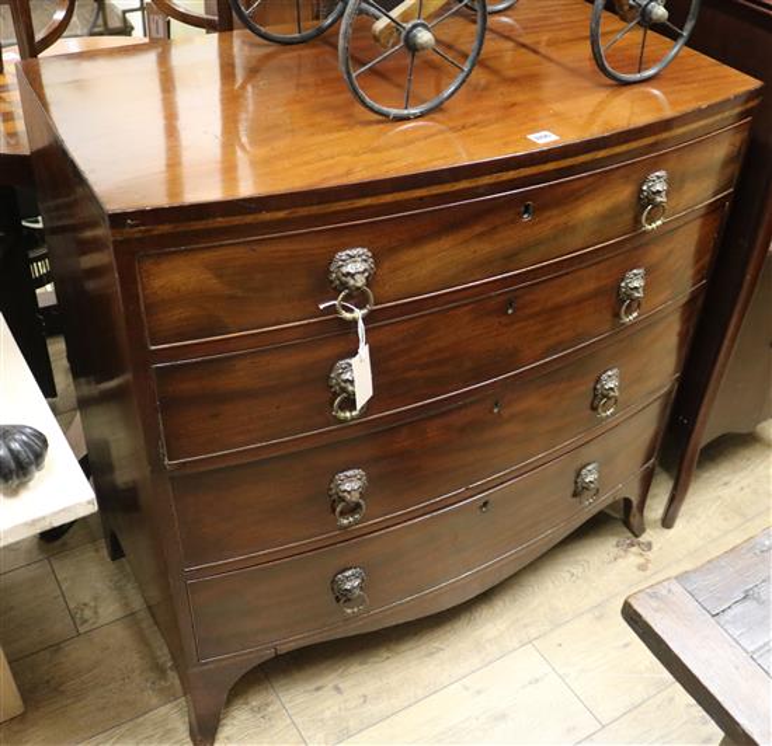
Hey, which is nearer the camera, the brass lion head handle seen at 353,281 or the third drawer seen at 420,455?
the brass lion head handle
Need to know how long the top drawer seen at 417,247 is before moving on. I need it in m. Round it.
approx. 0.8 metres
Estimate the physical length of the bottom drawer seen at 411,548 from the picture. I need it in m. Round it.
approx. 0.8 metres
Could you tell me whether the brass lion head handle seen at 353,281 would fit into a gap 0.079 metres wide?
yes
